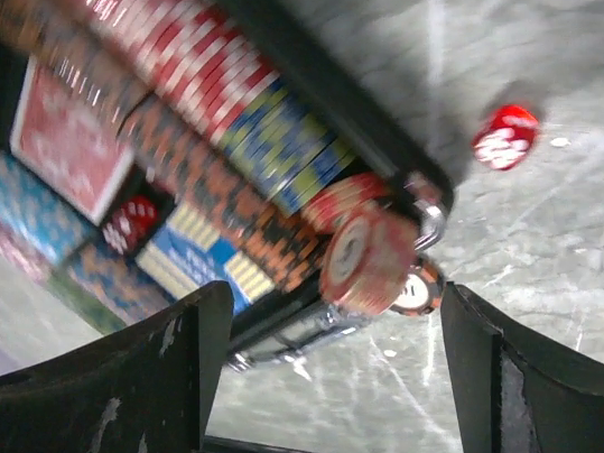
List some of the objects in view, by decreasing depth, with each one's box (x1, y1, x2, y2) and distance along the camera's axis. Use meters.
- red dice: [103, 195, 158, 256]; 0.280 m
- black poker chip: [390, 256, 446, 316]; 0.252 m
- red poker chip: [473, 104, 540, 170]; 0.170 m
- red poker chip: [320, 204, 418, 315]; 0.167 m

